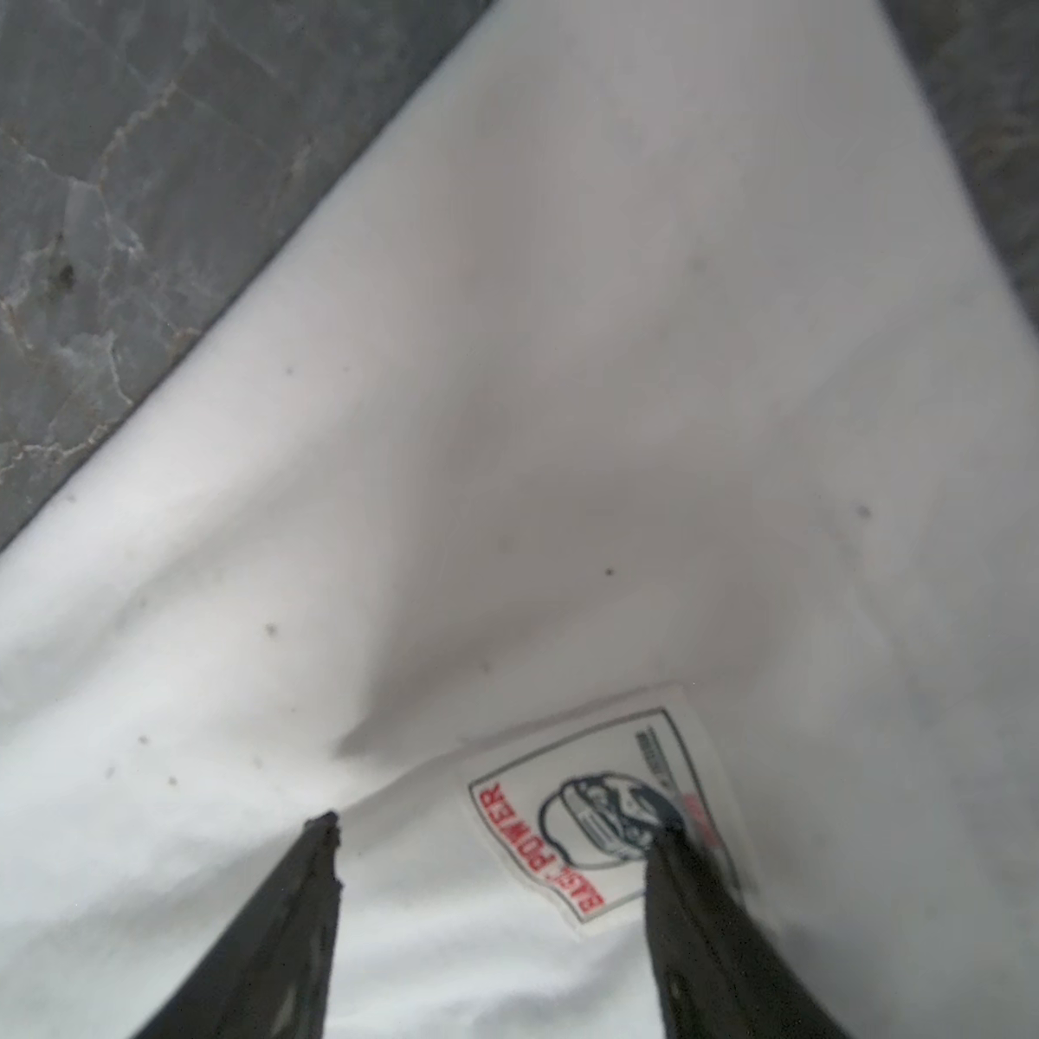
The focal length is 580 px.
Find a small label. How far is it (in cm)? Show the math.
Location: (579, 791)
Edges: (496, 847), (718, 775)
Size in the image = sqrt((718 - 496)**2 + (847 - 775)**2) = 233 px
Actual size ~ 4.2 cm
Depth = focal length * actual size / size in the image = 580 * 4.2 / 233 = 10.5 cm
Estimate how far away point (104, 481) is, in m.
0.115
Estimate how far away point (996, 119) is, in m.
0.066
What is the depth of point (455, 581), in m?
0.098
